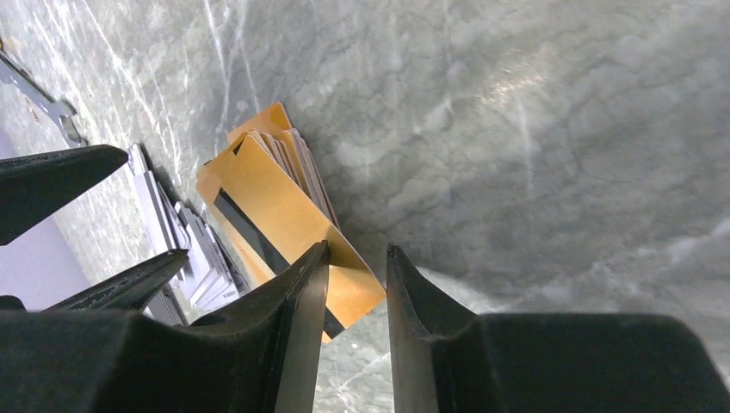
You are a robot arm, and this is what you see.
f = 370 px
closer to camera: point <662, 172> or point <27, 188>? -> point <662, 172>
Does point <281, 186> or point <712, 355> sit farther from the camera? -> point <281, 186>
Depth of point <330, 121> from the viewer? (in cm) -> 14.8
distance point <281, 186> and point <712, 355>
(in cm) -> 14.5
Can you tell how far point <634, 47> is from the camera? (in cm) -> 8.2
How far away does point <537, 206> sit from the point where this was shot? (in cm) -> 11.0
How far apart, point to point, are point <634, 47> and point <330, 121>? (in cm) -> 10.0
